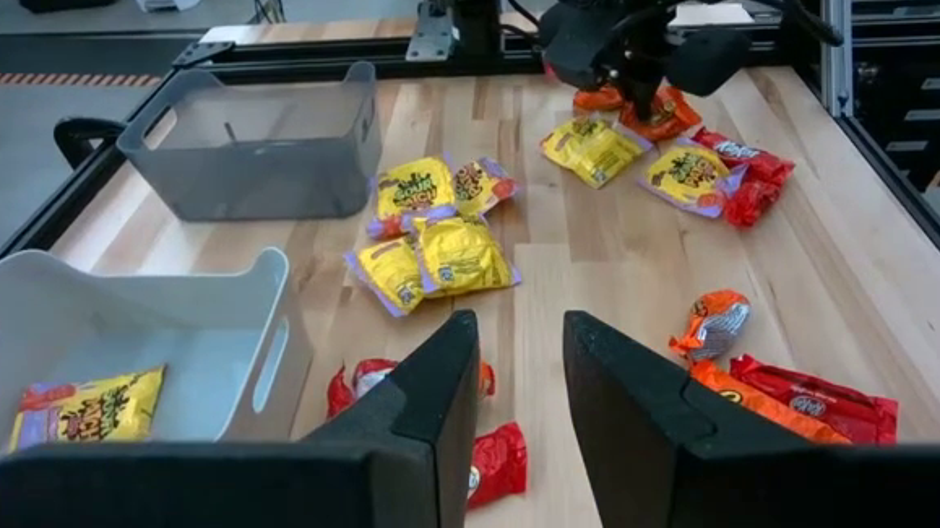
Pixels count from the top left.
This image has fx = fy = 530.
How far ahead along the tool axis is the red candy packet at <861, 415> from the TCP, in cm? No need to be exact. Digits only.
14
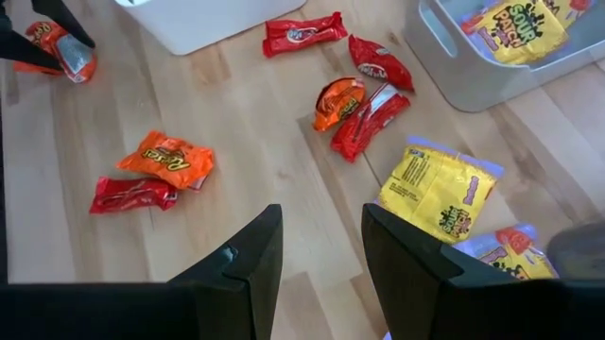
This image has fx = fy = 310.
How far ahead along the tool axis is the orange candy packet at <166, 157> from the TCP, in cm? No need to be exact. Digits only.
18
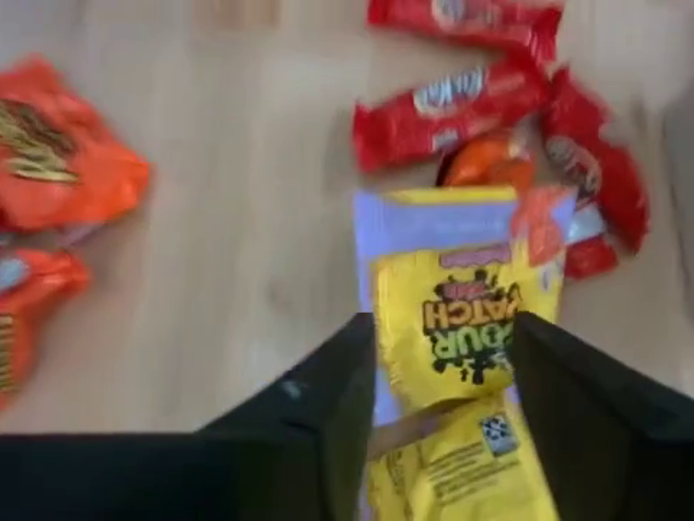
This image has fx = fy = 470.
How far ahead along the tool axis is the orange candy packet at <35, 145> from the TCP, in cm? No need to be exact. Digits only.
8
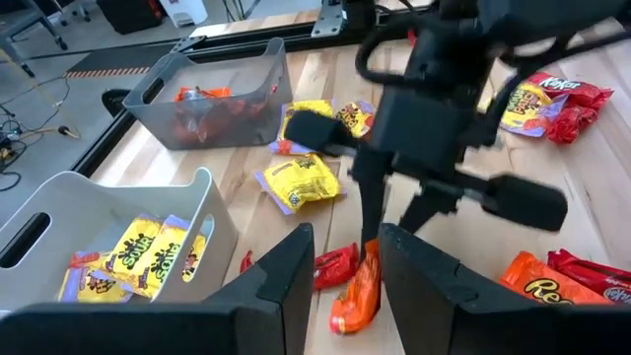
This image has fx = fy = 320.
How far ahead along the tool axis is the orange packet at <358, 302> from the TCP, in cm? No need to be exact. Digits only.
9
